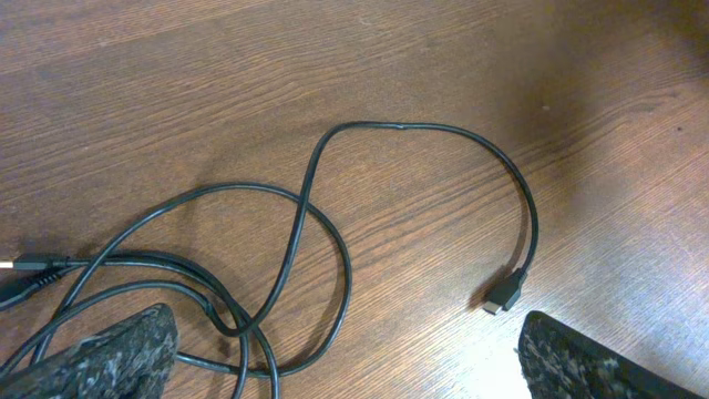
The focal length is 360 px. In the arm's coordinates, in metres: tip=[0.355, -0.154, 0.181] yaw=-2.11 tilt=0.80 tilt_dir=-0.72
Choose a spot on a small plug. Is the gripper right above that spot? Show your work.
Small plug: at (503, 295)
Where the gripper would land: (306, 324)
Error right in the image ≈ 0.165 m
Error up in the image ≈ 0.024 m
Image right, in the arm's axes = (cos(yaw), sin(yaw)) = (cos(-2.11), sin(-2.11)) = (-0.513, -0.858)
Image up, in the arm's axes = (-sin(yaw), cos(yaw)) = (0.858, -0.513)
Move = error right * image right + error up * image up = 0.165 * (-0.513, -0.858) + 0.024 * (0.858, -0.513) = (-0.064, -0.154) m
Target = tip + move = (0.355, -0.154) + (-0.064, -0.154) = (0.291, -0.308) m
Length of the move = sqrt((-0.064)^2 + (-0.154)^2) = 0.167 m
Lined up (within 0.02 m)? 0.167 >= 0.02, so no
